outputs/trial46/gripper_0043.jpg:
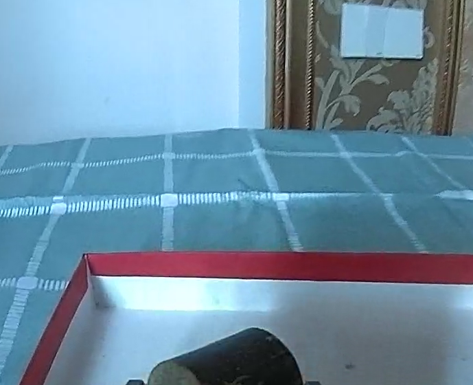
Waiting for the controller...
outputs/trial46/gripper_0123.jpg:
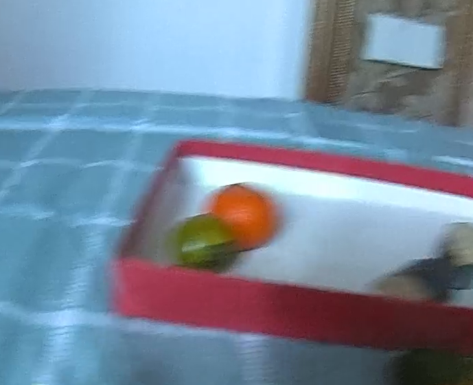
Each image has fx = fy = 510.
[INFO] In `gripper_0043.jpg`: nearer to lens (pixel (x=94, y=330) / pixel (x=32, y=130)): Pixel (x=94, y=330).
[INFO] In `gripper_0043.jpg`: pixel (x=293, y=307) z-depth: 28.0 cm.
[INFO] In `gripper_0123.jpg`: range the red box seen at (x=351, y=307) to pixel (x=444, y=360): 5.0 cm.
